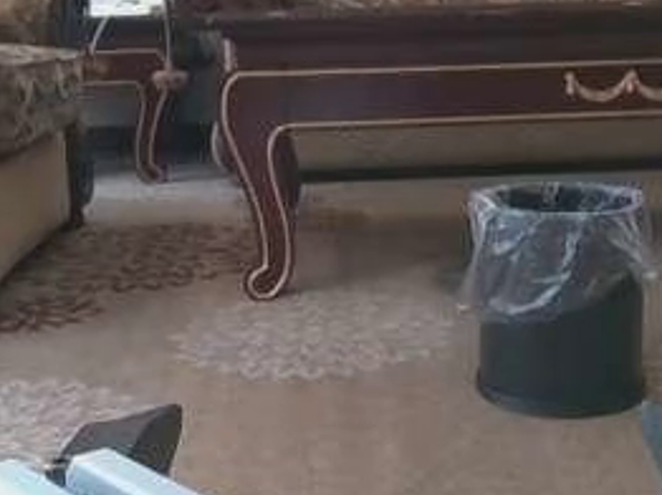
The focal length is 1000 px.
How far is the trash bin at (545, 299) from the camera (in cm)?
125.0
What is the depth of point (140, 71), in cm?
292.9
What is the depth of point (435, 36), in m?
1.719
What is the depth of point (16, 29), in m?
2.172
